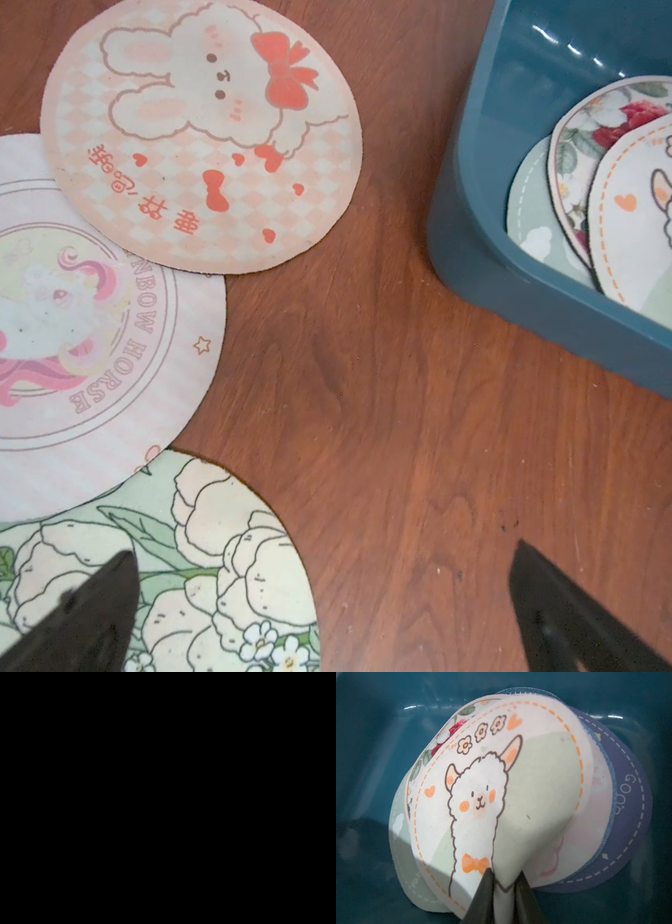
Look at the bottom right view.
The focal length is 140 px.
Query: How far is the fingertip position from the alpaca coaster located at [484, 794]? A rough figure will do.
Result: I estimate 6 cm.
